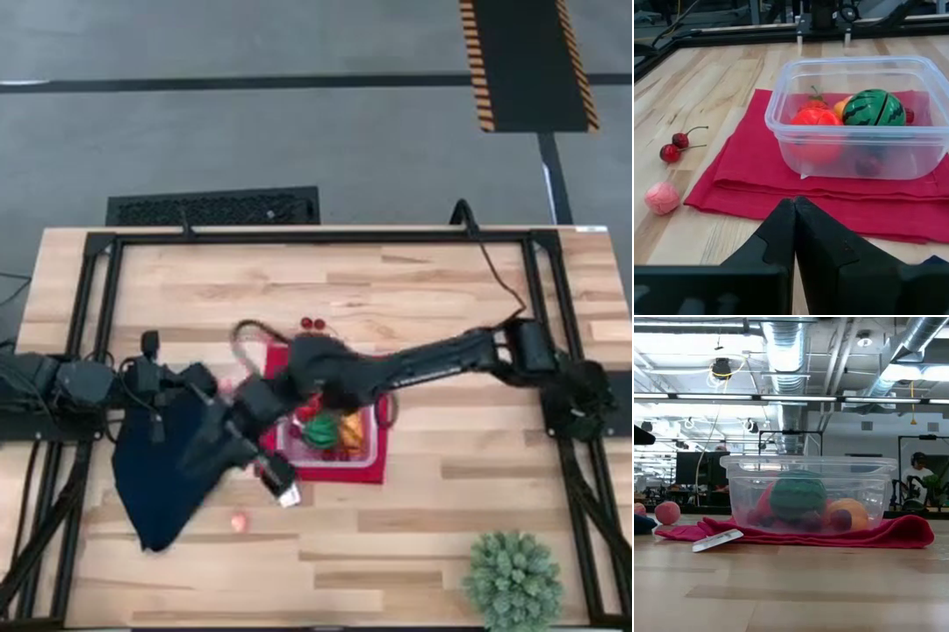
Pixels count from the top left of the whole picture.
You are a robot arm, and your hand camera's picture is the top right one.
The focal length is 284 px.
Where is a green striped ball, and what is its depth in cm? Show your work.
Position in the image: (874, 107)
Edge pixels: (844, 107), (904, 107)
Size in pixels = 904 - 844 = 60 px
True size ≈ 5.6 cm
Depth = focal length * true size / size in pixels = 284 * 5.6 / 60 = 26.5 cm
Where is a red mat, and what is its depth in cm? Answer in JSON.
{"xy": [744, 179], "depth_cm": 28.3}
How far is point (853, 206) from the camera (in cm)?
25.1
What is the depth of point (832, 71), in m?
0.355
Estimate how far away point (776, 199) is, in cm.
26.7
